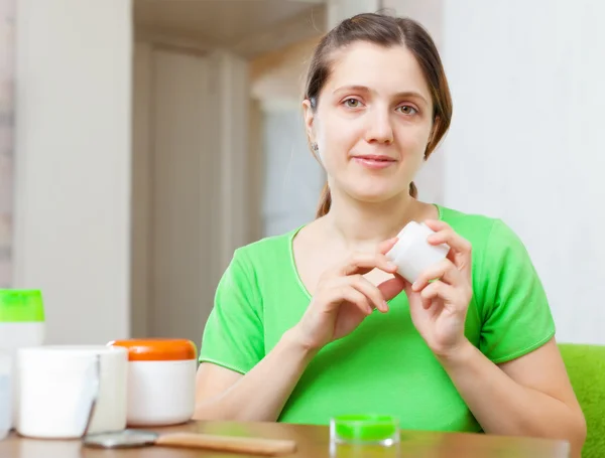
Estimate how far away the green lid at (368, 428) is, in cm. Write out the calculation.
Edge pixels: (329, 428), (398, 428)
Actual size ≈ 5.4 cm
Apparent size = 398 − 329 = 69 px
Focal length ≈ 860 px
Depth = focal length × actual size / apparent size = 860 × 5.4 / 69 = 67.3 cm
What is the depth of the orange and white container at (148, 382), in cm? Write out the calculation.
Edge pixels: (107, 344), (194, 344)
Actual size ≈ 8.3 cm
Apparent size = 194 − 107 = 87 px
Depth = focal length × actual size / apparent size = 860 × 8.3 / 87 = 82.0 cm
